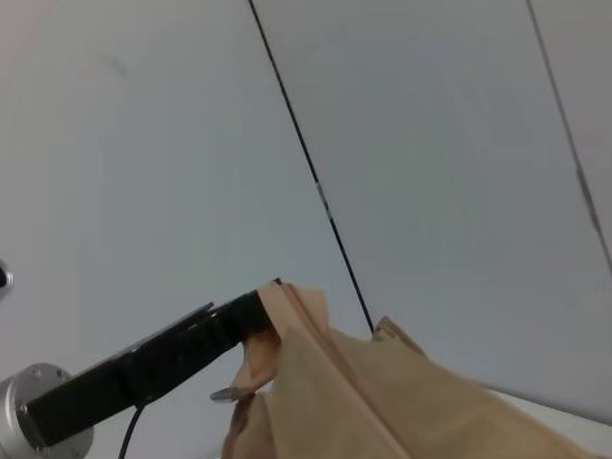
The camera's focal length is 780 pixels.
Need to know if the spot at <420, 9> is further from the camera than the spot at <152, 230>. Nope.
From where this photo was taken, how far away is the spot at <558, 69> in cm? 56.3 centimetres.
Estimate depth: the spot at <546, 191>. Measure in cm. 62.0 centimetres.
In three-dimensional space, how far apart are the spot at <558, 69> and the spot at <420, 9> in cm? 15.3 centimetres.
Depth estimate for the spot at <280, 20>, please. Measure in cm. 84.9 centimetres.
Work out how far the spot at <152, 230> is from the spot at <280, 20>. Measure in cm. 26.5 centimetres.
Under 140 centimetres from the camera, the spot at <573, 418>? Yep.
What distance separates the spot at <34, 241> from the camera in cm? 79.0 centimetres.
